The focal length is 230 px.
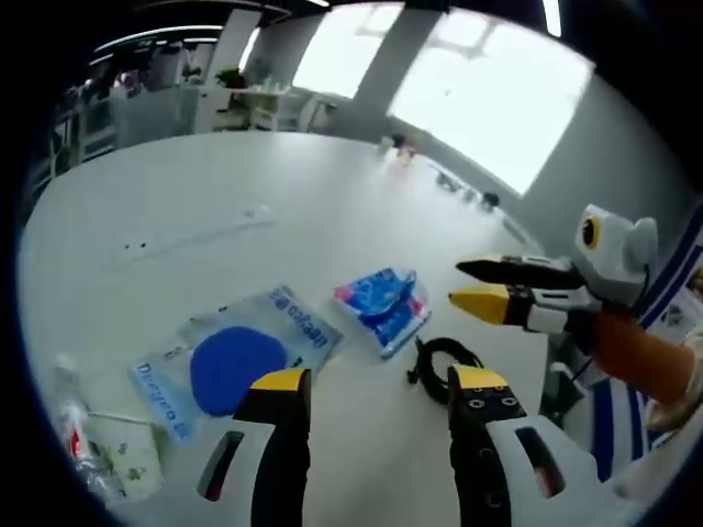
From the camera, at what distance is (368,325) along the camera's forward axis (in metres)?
0.273

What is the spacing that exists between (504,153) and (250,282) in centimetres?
223.6

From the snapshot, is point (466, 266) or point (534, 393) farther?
point (534, 393)

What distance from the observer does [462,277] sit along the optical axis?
0.501 m

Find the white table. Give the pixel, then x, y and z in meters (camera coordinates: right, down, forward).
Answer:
[220,187], at (-0.313, -0.171, 0.379)

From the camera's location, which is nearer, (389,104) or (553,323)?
(553,323)

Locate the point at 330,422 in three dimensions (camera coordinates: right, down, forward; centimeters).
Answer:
(-4.3, 14.9, 19.3)

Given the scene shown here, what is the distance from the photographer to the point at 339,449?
0.175m

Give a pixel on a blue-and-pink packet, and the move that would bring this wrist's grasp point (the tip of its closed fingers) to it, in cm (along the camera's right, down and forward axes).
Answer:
(385, 307), offset (1.7, -0.3, 17.3)

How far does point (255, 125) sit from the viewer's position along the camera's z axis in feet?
6.521

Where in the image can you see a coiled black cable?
(445, 366)

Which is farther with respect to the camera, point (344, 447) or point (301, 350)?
point (301, 350)

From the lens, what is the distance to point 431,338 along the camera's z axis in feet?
1.083

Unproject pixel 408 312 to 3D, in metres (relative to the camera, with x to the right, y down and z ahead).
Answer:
(0.051, 0.061, 0.338)

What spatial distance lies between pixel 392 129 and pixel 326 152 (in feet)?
6.448

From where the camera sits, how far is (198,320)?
189 millimetres

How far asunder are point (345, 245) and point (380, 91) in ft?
9.024

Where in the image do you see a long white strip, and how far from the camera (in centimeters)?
(198, 233), 28.1 centimeters

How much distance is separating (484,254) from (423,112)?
2.124 meters

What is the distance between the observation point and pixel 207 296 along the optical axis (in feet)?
0.742

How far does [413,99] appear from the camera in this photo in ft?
6.650
